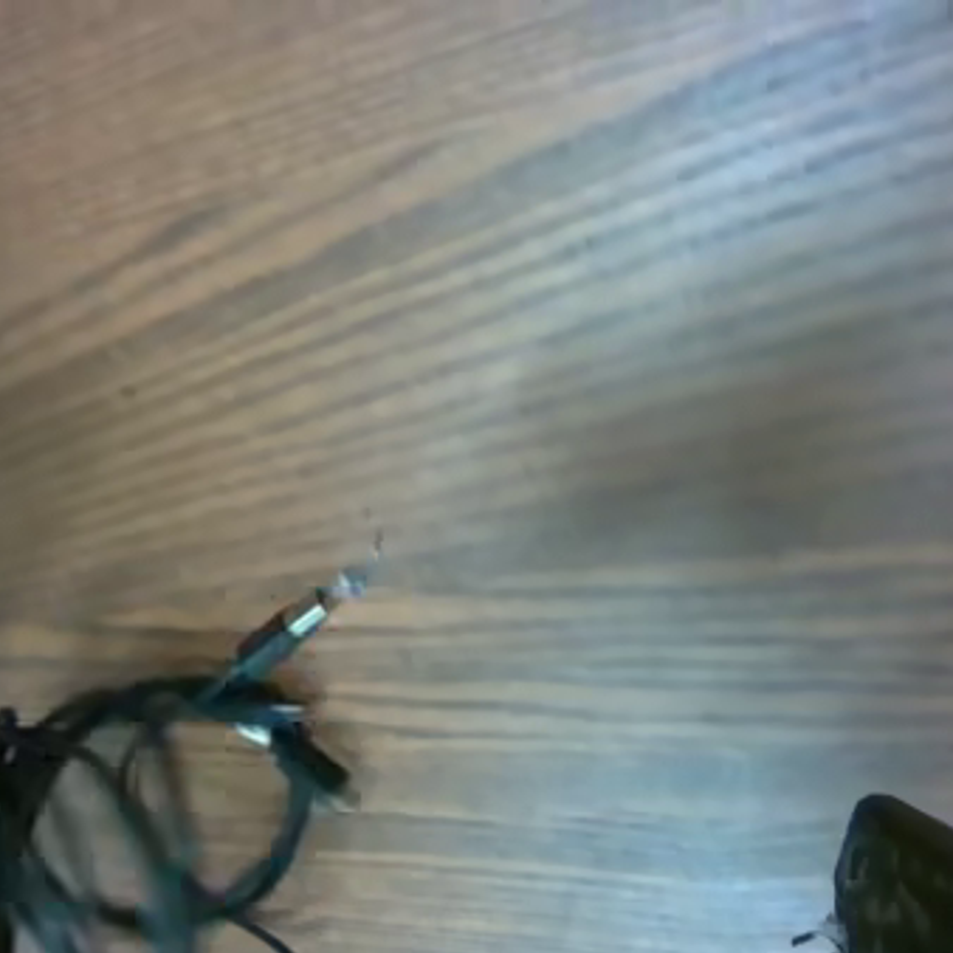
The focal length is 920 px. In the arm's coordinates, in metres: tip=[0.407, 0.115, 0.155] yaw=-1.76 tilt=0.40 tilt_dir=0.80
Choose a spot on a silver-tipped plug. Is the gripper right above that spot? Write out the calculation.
Silver-tipped plug: at (325, 599)
Where the gripper would land: (605, 517)
Gap right in the image ~ -0.082 m
Gap up in the image ~ -0.033 m
Image right, in the arm's axes = (cos(yaw), sin(yaw)) = (cos(-1.76), sin(-1.76)) = (-0.188, -0.982)
Image up, in the arm's axes = (-sin(yaw), cos(yaw)) = (0.982, -0.188)
Move = gap right * image right + gap up * image up = -0.082 * (-0.188, -0.982) + (-0.033) * (0.982, -0.188) = (-0.017, 0.087) m
New position = tip + move = (0.407, 0.115) + (-0.017, 0.087) = (0.390, 0.202) m
Length of the move = sqrt((-0.017)**2 + 0.087**2) = 0.089 m
Lined up (within 0.02 m)? 0.089 >= 0.02, so no
